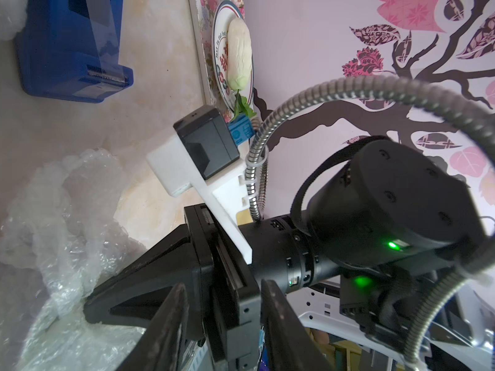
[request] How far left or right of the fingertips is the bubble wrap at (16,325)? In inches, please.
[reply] left by 4.3 inches
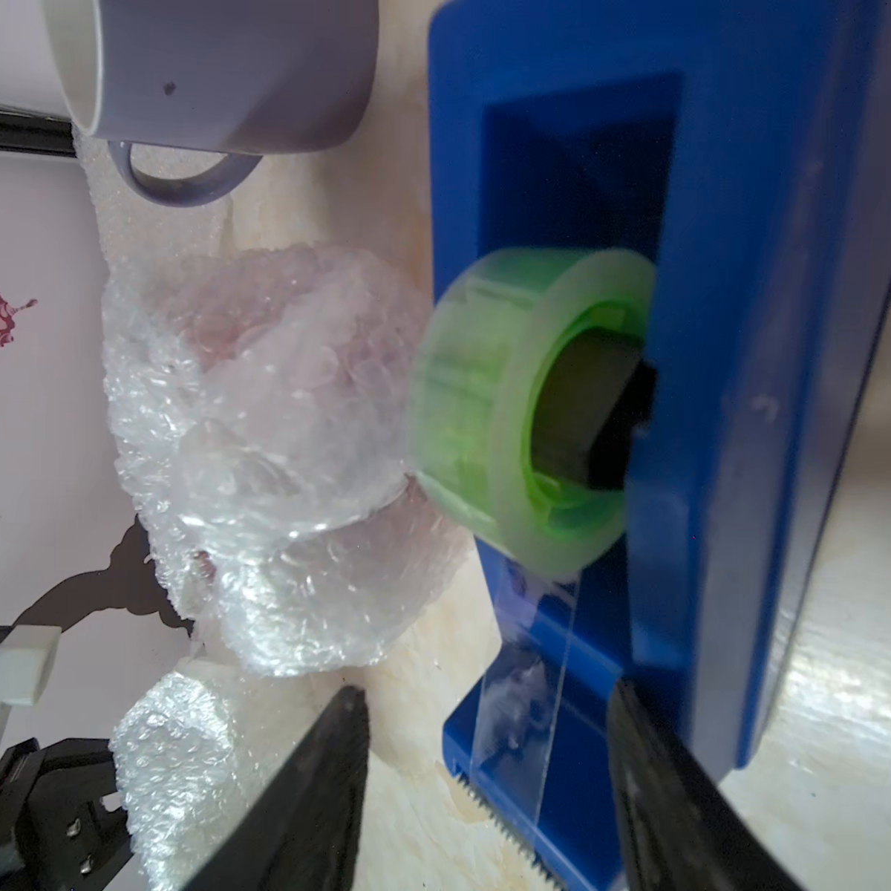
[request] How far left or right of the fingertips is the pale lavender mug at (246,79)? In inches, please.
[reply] left by 3.1 inches
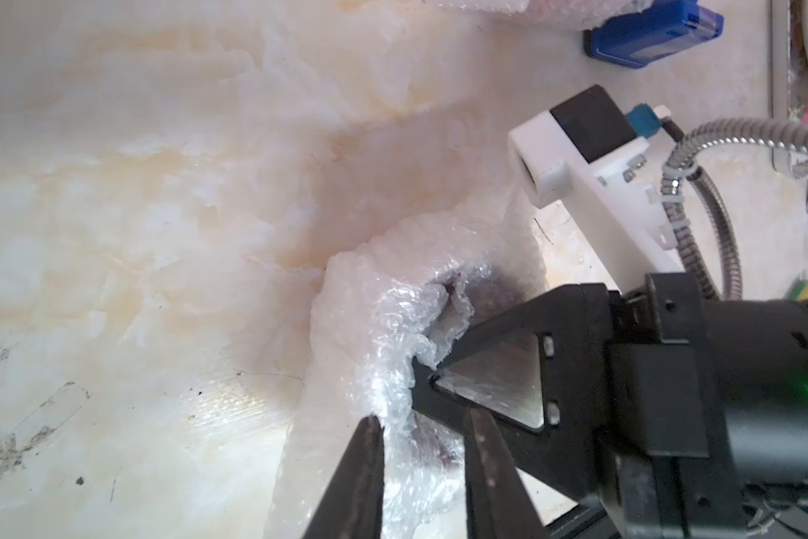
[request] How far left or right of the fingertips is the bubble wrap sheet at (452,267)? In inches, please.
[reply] right by 0.6 inches
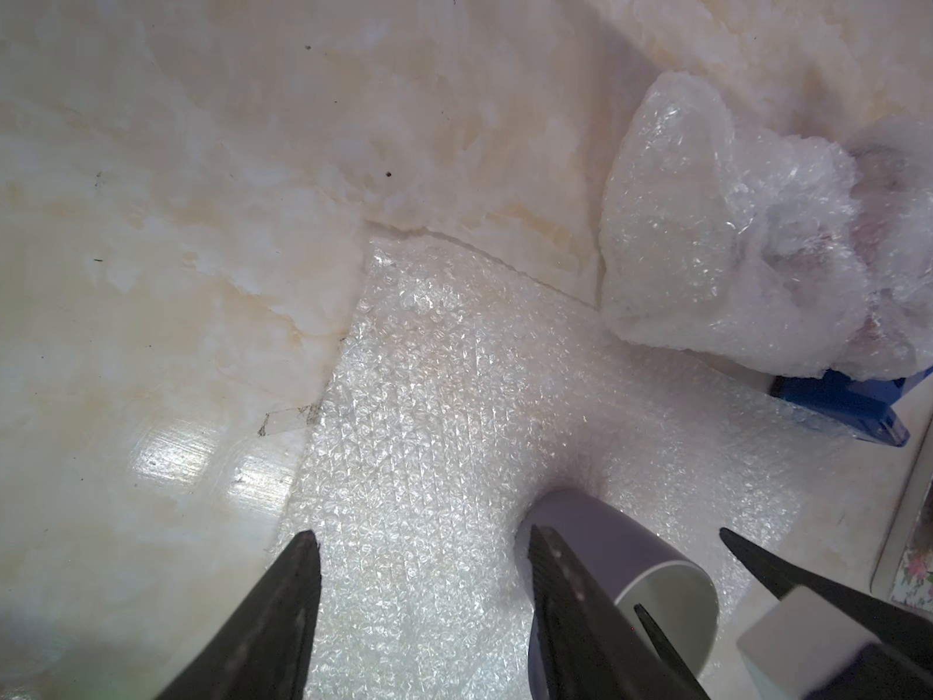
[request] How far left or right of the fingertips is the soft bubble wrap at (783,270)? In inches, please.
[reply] right by 8.1 inches
